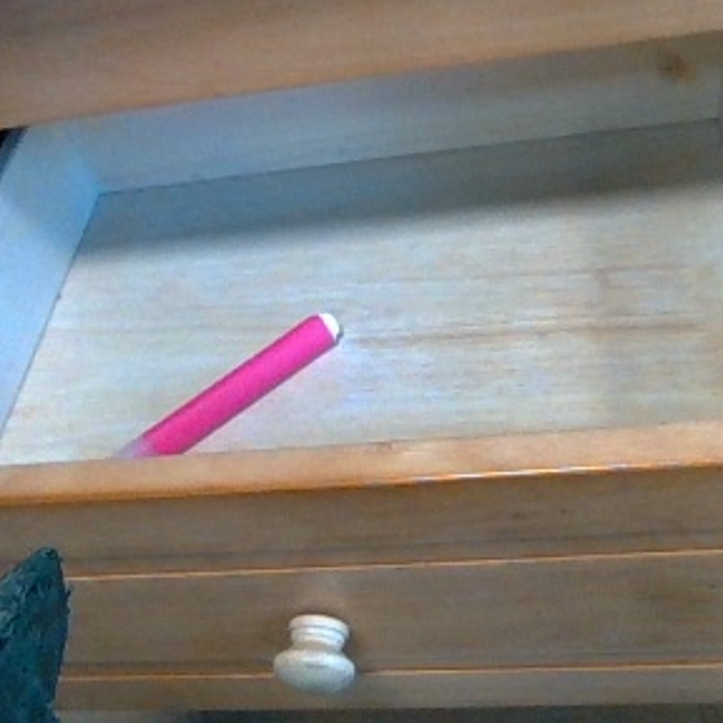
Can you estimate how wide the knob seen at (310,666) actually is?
roughly 2.0 cm
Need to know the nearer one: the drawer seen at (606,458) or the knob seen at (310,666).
the drawer
